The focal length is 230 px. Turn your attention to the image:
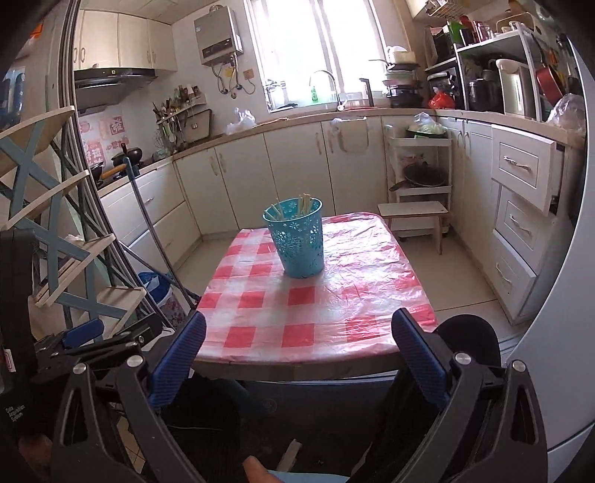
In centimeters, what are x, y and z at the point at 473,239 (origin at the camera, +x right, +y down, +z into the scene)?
(91.1, -5.2, 93.5)

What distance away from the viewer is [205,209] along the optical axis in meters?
1.689

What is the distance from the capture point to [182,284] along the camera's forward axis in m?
1.398

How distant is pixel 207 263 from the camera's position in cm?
154.7

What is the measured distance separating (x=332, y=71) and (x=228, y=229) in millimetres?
1607

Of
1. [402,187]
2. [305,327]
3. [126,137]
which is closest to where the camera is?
[305,327]

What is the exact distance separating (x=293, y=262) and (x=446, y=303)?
77.6 cm

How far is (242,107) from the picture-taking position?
1.696m

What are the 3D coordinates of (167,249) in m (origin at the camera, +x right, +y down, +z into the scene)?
(-0.928, 0.005, 1.426)

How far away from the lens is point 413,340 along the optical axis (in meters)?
0.088

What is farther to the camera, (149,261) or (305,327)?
(149,261)

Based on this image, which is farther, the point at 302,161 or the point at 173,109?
the point at 173,109

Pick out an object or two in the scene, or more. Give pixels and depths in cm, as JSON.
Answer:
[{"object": "teal perforated holder", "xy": [296, 239], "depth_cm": 47.7}, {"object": "red-and-white checked cloth", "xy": [316, 297], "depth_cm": 47.5}, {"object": "low wooden stool", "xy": [413, 212], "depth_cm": 107.0}]

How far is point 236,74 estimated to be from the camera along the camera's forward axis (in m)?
1.513

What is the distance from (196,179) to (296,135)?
2.709ft

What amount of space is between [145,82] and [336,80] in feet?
5.287

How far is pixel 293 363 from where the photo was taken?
1.137 feet

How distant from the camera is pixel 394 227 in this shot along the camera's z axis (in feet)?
3.682
